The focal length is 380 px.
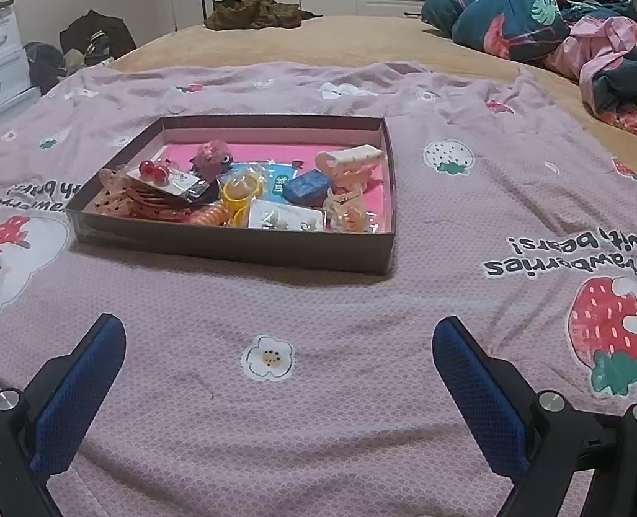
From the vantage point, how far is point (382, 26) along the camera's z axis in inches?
50.45

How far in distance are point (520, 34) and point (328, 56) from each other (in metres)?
0.59

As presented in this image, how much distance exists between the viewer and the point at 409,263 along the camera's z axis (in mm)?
302

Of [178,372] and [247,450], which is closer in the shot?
[247,450]

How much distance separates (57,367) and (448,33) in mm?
1501

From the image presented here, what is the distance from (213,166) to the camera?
1.235 ft

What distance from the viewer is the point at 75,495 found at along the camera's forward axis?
0.15m

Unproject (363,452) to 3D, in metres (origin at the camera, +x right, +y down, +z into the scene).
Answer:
(0.026, 0.105, 0.186)

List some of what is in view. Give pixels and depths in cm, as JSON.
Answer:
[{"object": "shallow brown box", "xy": [233, 244], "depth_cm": 29.6}, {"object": "blue block", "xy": [307, 187], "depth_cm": 34.7}, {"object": "peach clip", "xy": [347, 160], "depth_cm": 35.5}]

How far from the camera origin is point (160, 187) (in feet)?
1.12

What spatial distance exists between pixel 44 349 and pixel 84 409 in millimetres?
209

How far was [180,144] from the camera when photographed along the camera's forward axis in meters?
0.48

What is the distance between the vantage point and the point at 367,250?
0.29 m

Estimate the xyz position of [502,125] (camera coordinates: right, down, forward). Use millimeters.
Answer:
(271, -182, 480)

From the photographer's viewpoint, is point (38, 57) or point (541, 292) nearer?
point (541, 292)

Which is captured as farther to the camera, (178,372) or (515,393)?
(178,372)

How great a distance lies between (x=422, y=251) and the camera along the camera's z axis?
1.019 feet

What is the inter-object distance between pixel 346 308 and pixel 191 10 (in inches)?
141.06
